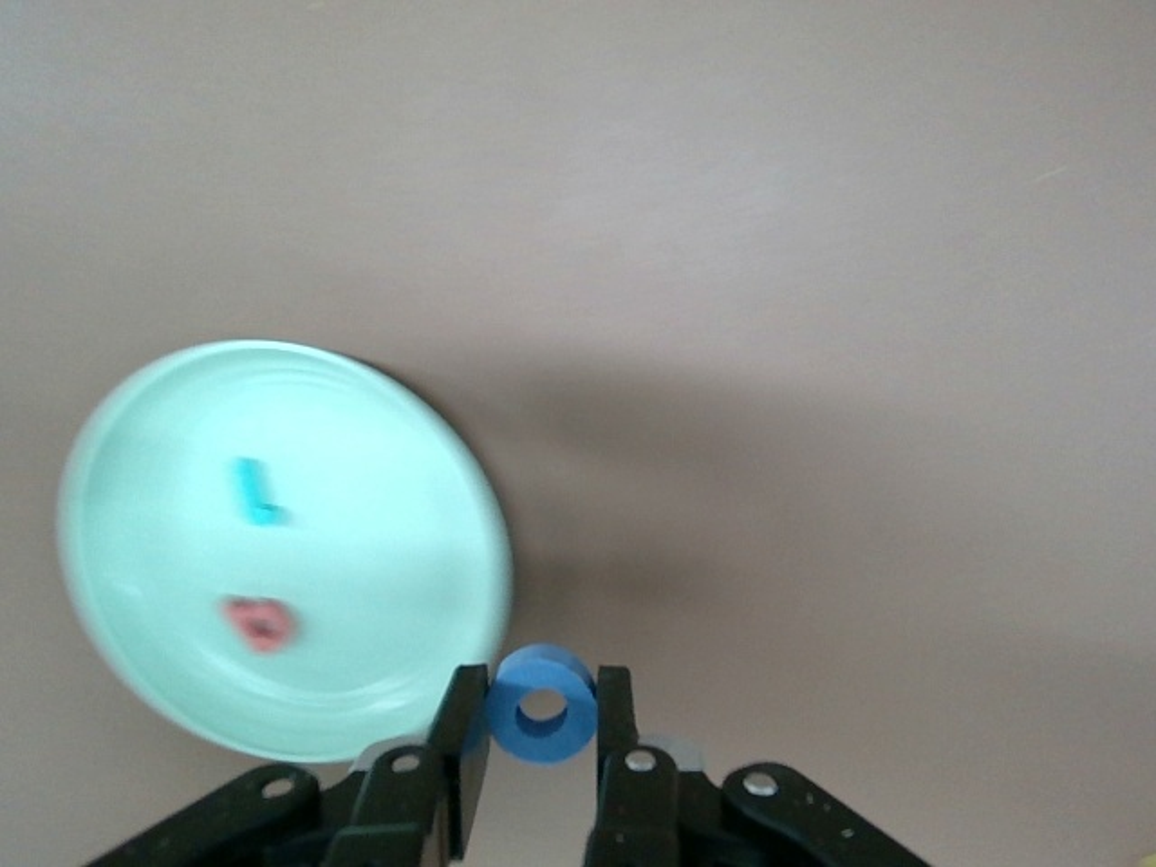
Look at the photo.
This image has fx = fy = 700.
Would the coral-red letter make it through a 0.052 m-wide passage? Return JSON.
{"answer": true}
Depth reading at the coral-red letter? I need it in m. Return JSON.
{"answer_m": 0.334}
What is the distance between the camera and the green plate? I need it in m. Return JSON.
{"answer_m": 0.312}
